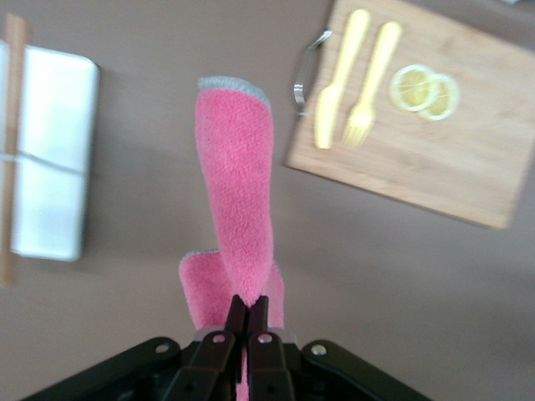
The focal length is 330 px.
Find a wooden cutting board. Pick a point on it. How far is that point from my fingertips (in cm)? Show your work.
Where the fingertips would meet: pixel (249, 326), depth ≈ 16.4 cm
Wooden cutting board: pixel (460, 166), depth ≈ 44.4 cm
Forward = object depth − fingertip depth = 44.4 − 16.4 = 28.0 cm
Right of the fingertips ≈ 27.2 cm
Down from the fingertips ≈ -11.4 cm
Straight-line distance = √(forward² + right² + down²) = √(28.0² + 27.2² + (-11.4)²) = 40.7 cm
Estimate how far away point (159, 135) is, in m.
0.40
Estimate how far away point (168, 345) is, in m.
0.11
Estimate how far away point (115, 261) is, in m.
0.41
